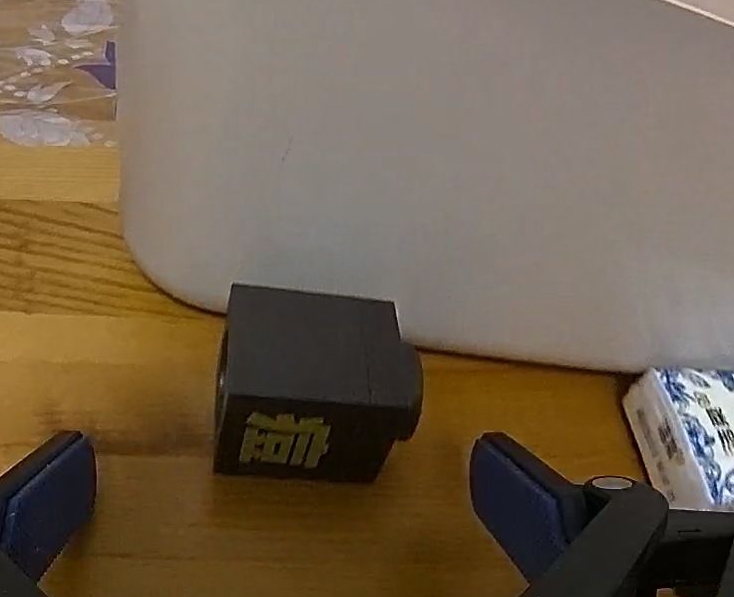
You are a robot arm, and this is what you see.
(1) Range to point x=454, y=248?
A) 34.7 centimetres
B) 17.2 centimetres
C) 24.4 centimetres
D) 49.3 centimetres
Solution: B)
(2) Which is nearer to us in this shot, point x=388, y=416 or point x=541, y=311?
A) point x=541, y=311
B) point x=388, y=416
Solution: B)
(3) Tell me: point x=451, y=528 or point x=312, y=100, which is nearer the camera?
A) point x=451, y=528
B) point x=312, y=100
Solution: B)
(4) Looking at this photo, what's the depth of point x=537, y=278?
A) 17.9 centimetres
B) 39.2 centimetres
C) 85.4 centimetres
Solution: A)
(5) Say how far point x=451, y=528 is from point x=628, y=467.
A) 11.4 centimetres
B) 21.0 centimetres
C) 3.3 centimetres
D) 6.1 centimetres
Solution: D)
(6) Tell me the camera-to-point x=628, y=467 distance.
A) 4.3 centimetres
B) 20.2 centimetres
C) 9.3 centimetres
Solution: B)
